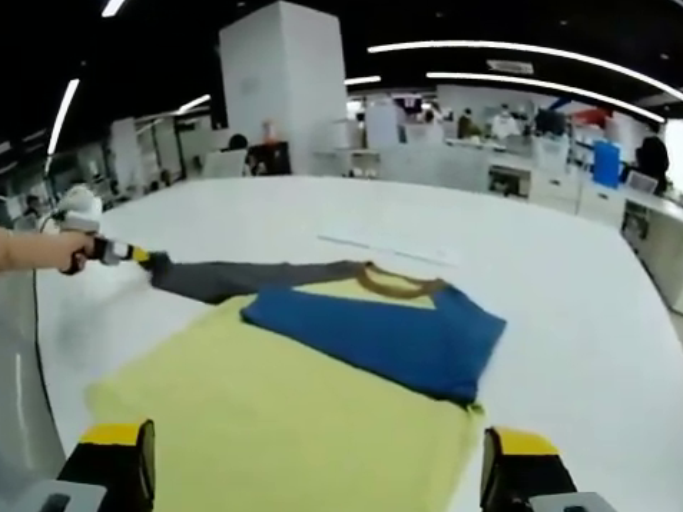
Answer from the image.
The yellow shirt @ (297, 465) is less than 0.4 m from camera, true? Return a boolean. -> true
camera to the spot at pixel (216, 180) distance pls -> 1.549 m
Distance of the spot at pixel (510, 389) from the lens? -> 0.245 m
Depth-wise, the spot at pixel (413, 188) or the spot at pixel (362, 396): which comes first? -> the spot at pixel (362, 396)
Please give distance of the yellow shirt @ (297, 465) from the spot at pixel (301, 256). -> 0.392 m
